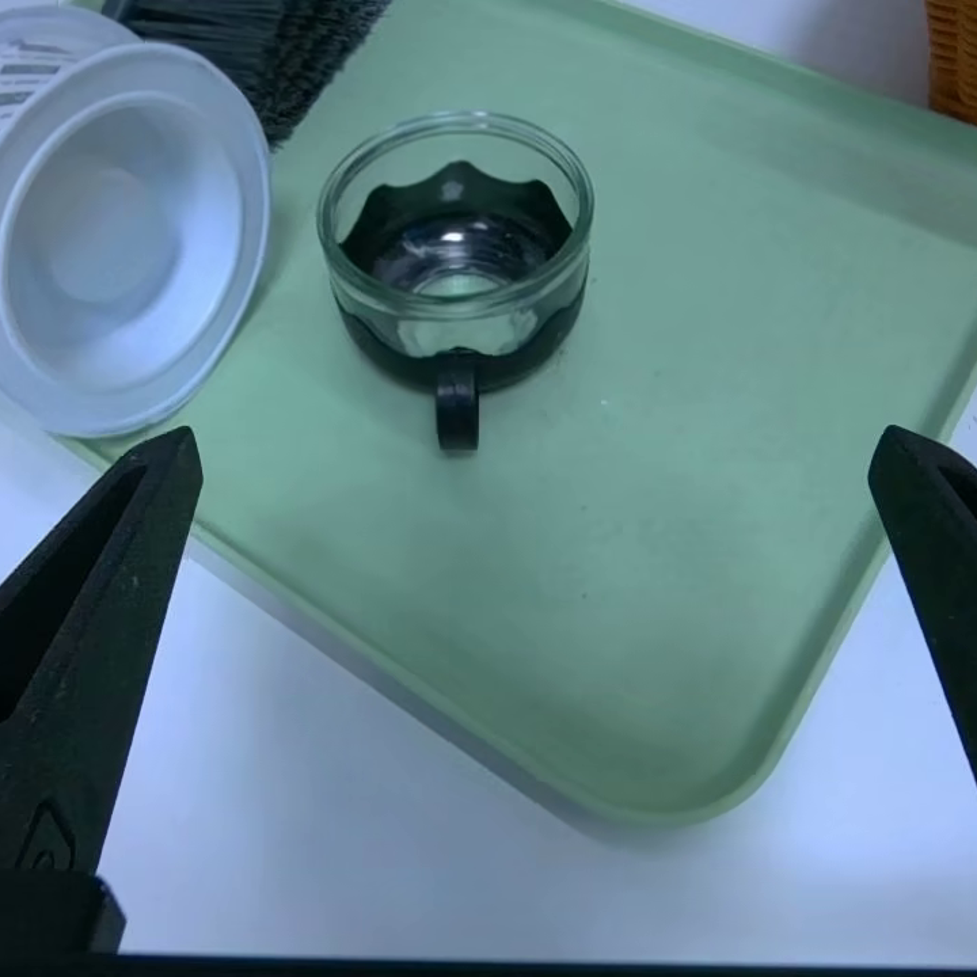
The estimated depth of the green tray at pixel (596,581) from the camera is 24.1 centimetres.
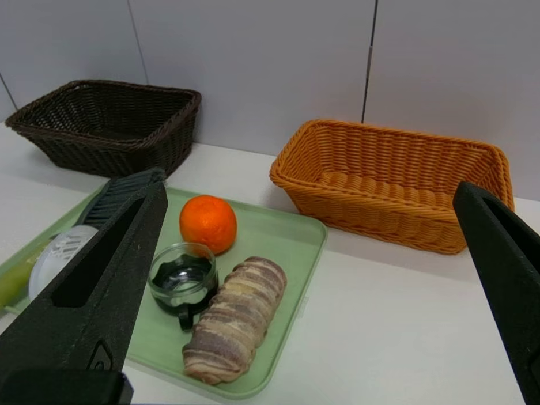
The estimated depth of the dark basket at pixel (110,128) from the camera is 75.5 centimetres.
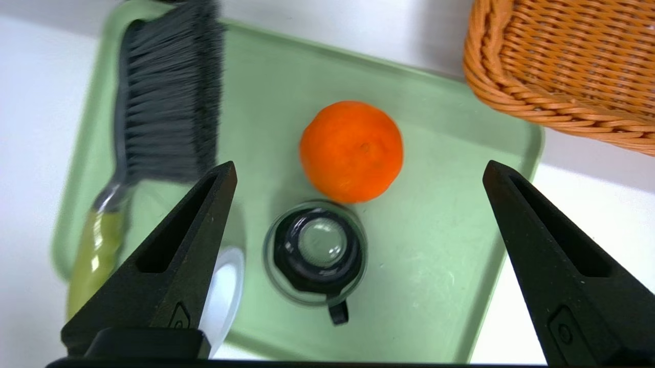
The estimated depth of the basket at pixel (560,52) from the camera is 25.1 centimetres.
